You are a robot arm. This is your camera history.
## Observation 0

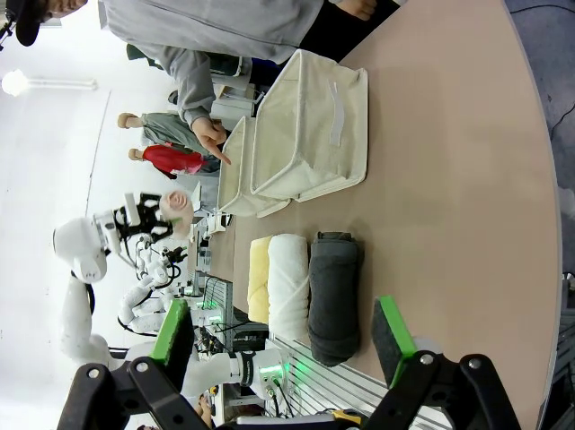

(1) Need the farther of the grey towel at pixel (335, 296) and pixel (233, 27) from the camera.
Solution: Pixel (233, 27)
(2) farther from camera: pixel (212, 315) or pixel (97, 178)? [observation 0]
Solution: Pixel (97, 178)
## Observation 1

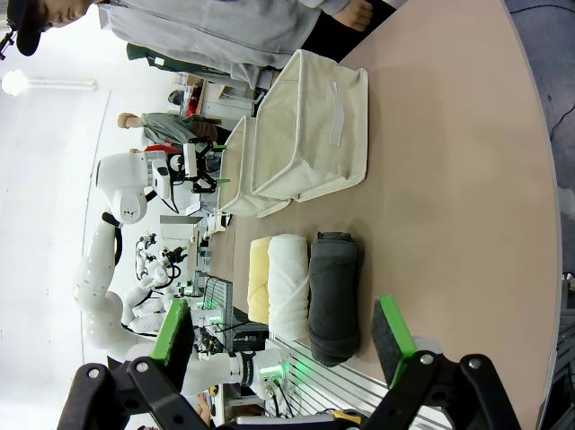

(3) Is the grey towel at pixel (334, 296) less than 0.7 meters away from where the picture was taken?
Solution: Yes
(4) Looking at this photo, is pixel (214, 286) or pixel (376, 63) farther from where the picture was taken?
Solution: Pixel (214, 286)
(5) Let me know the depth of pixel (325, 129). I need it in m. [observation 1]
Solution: 0.50 meters
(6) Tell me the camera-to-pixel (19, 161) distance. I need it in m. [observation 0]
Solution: 4.22 meters
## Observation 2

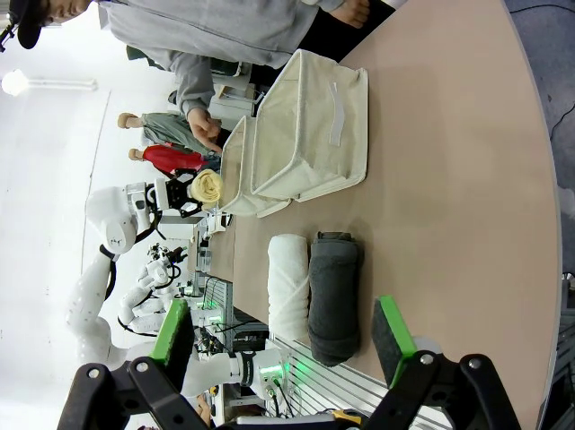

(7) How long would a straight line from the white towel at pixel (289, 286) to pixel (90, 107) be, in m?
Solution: 6.05 meters
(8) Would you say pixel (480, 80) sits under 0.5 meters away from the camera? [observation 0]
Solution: Yes
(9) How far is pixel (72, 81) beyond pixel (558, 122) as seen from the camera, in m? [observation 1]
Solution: 3.68 meters
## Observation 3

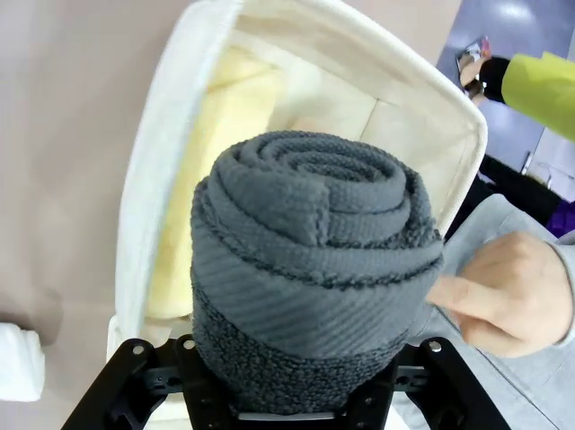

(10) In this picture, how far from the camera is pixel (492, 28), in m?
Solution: 1.37 meters
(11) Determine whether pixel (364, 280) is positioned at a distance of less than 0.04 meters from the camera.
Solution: No
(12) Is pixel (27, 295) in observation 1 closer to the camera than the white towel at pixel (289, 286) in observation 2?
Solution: No
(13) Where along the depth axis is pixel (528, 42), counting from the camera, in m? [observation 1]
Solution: 0.95 meters
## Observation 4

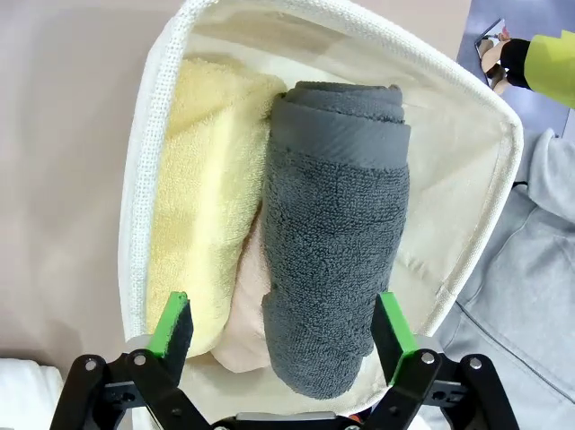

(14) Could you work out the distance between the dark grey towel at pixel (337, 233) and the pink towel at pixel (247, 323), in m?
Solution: 0.13 meters
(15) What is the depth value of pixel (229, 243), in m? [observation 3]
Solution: 0.08 meters
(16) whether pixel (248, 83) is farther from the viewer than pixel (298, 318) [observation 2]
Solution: Yes
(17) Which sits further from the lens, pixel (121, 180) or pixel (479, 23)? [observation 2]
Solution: Pixel (121, 180)
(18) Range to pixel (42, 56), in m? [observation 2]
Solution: 3.73 meters
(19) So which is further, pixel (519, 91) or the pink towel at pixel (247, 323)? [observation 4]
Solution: Pixel (519, 91)
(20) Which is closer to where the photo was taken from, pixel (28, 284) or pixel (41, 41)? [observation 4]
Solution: Pixel (41, 41)
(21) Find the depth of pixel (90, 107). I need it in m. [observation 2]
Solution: 4.96 meters
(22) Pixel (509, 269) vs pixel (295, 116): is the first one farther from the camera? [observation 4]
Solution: Yes
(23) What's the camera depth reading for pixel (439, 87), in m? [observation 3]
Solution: 0.18 meters
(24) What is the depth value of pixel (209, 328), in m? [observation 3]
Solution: 0.09 meters
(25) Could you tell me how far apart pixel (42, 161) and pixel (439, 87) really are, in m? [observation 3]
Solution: 0.30 meters
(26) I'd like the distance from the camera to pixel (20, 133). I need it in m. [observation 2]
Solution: 4.26 meters
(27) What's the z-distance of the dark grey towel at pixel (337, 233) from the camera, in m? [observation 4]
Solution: 0.17 meters
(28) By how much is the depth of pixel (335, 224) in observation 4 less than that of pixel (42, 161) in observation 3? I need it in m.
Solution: 0.04 meters
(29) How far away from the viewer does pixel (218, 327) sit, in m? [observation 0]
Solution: 2.13 meters
